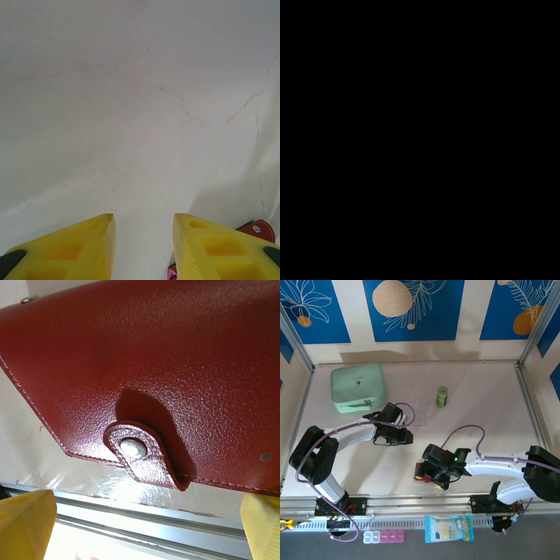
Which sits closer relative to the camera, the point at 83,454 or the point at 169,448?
the point at 169,448

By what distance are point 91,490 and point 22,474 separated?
85 mm

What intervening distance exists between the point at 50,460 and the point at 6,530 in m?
0.111

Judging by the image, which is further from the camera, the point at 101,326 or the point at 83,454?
the point at 83,454

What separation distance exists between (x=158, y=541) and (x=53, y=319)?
164mm

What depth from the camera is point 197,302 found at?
0.154 ft

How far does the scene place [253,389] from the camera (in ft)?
0.175

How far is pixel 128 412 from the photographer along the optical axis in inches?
2.84

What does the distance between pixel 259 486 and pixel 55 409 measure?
0.076 metres

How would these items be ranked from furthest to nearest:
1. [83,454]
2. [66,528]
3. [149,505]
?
[66,528]
[149,505]
[83,454]

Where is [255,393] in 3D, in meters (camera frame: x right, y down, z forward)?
(0.028, -0.006, 0.054)

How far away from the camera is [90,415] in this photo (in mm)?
80

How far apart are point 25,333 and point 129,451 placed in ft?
0.162

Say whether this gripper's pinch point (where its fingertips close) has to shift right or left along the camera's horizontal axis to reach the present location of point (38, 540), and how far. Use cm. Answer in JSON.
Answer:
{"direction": "left", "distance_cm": 4.0}

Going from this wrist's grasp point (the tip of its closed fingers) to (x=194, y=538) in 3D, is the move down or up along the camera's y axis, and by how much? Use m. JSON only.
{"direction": "down", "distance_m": 0.042}

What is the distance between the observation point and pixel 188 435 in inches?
2.74

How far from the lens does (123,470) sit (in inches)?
5.34

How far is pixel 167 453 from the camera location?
78mm

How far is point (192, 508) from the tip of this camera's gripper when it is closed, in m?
0.047

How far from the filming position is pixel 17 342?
7.2cm

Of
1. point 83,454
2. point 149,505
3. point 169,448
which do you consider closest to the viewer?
point 169,448

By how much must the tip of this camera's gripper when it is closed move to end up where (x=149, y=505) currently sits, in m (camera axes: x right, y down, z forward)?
(0.002, 0.021, 0.053)

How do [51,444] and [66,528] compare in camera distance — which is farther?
[66,528]

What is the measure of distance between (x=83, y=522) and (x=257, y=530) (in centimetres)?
17.5

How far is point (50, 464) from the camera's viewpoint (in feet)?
0.574

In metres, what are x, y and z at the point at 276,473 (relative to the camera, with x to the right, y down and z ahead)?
(0.041, 0.016, 0.068)

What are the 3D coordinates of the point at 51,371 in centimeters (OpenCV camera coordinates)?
(-2.8, -1.5, 7.4)
